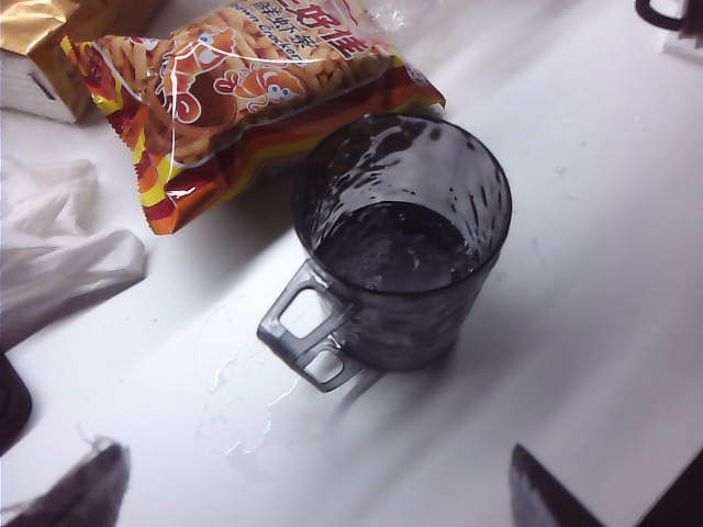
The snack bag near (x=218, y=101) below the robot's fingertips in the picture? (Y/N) N.
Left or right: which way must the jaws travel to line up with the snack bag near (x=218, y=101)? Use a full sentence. For alignment with the snack bag near (x=218, y=101), the direction of travel is left.
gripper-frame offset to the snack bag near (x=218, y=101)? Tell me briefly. It's 0.060 m left, 0.032 m up and 0.179 m forward.
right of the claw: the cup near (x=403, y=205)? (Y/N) Y
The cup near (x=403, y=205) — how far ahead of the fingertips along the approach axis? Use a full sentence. The forward offset of the cup near (x=403, y=205) from the gripper's fingertips along the gripper's axis is 0.156 m.
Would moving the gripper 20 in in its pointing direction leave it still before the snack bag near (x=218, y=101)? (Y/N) N
